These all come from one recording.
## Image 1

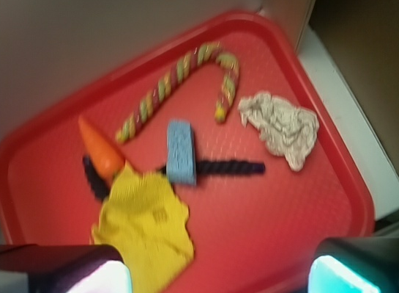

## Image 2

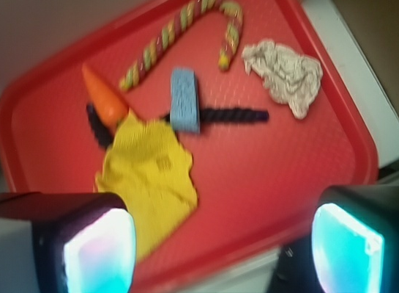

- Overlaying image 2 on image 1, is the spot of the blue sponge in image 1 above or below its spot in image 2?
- below
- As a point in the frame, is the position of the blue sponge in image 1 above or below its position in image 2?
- below
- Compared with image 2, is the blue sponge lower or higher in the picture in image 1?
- lower
